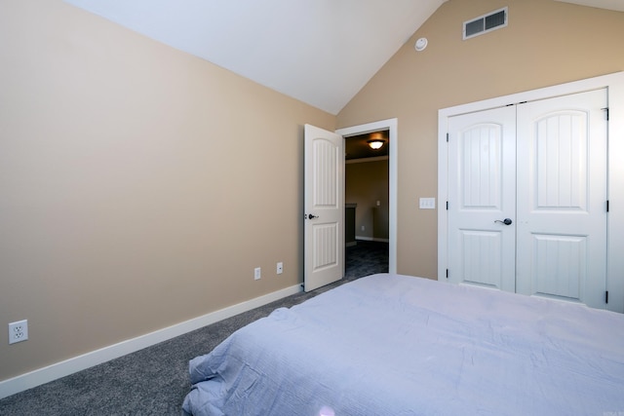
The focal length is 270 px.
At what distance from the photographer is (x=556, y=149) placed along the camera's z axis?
236 cm

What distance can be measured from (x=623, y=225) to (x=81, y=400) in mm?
3916

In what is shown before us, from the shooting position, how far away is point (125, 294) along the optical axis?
193cm

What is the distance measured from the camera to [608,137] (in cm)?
216

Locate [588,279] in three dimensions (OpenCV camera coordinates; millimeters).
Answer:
(2347, 604, 2258)

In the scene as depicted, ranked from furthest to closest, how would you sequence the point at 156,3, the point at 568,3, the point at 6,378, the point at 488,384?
the point at 568,3, the point at 156,3, the point at 6,378, the point at 488,384

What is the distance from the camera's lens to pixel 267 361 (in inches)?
36.8

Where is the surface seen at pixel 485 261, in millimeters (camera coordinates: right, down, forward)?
(1763, 546, 2709)

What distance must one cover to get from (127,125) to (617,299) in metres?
4.05

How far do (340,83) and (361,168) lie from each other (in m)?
4.72

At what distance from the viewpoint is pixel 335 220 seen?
11.9ft

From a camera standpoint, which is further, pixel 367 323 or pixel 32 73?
pixel 32 73

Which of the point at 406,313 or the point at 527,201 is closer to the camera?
the point at 406,313

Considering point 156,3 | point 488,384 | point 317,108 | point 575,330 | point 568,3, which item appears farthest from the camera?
point 317,108

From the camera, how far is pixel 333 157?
11.7 ft

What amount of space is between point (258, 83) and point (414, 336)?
2712mm

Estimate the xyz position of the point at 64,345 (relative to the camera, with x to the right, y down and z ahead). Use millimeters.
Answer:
(-1568, 872, 1687)

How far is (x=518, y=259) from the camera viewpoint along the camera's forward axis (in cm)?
254

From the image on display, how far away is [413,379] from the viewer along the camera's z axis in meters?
0.75

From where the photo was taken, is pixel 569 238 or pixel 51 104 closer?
pixel 51 104

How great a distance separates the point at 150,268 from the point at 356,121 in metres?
2.90

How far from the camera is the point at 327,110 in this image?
3.63 metres

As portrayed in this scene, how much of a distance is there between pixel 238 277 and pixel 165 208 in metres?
0.97
